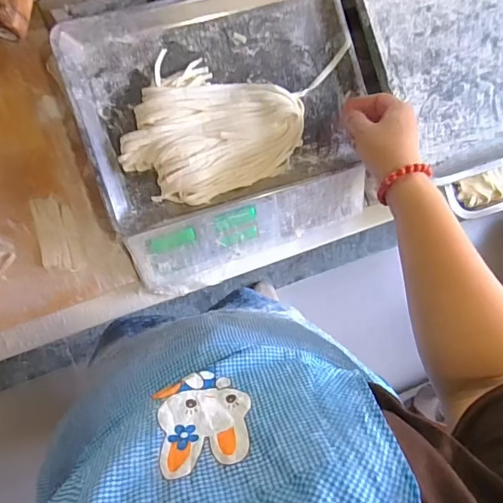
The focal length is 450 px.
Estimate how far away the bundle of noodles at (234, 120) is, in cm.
52.6
